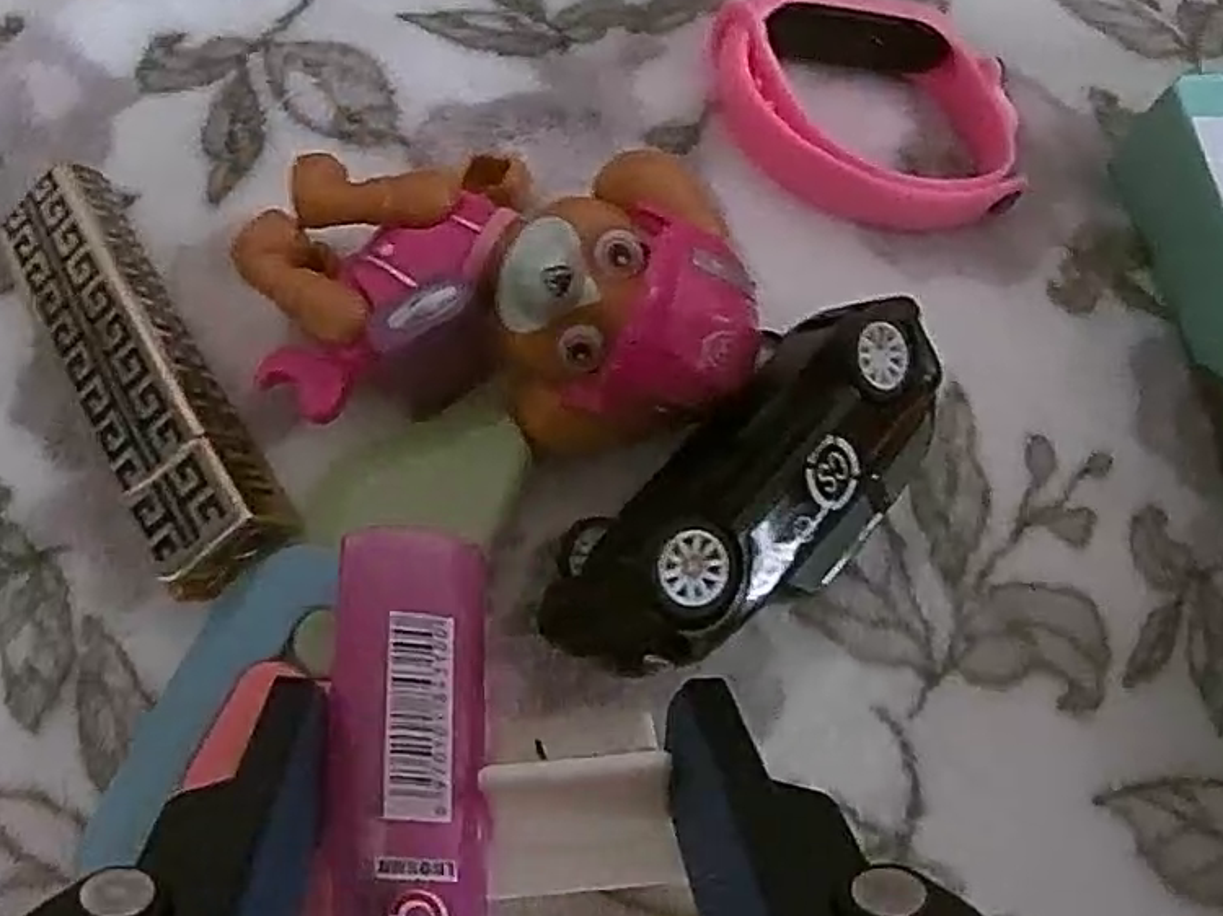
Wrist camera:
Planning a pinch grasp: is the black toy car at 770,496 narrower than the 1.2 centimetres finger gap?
Nope
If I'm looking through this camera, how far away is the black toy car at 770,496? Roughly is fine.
The camera is 5 inches from the black toy car at 770,496.
